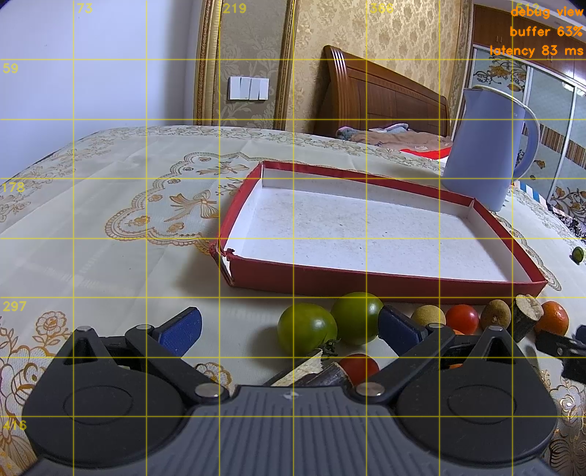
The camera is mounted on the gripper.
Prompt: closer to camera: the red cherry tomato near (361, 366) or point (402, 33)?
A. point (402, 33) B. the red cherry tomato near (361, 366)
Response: B

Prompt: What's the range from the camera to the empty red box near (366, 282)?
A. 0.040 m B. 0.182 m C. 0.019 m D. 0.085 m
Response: B

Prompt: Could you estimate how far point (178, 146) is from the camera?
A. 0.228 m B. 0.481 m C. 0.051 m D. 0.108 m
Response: B

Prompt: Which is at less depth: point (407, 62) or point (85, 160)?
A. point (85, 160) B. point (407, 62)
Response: A

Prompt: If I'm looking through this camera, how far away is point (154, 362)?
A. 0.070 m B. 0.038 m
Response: A

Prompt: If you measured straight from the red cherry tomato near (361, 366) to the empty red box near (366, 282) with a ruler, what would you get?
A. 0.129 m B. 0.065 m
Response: B

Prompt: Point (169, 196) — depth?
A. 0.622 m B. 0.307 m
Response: B

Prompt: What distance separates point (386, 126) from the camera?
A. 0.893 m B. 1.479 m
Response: B

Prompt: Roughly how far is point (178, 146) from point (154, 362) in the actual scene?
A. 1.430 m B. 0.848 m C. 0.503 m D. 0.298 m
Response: C

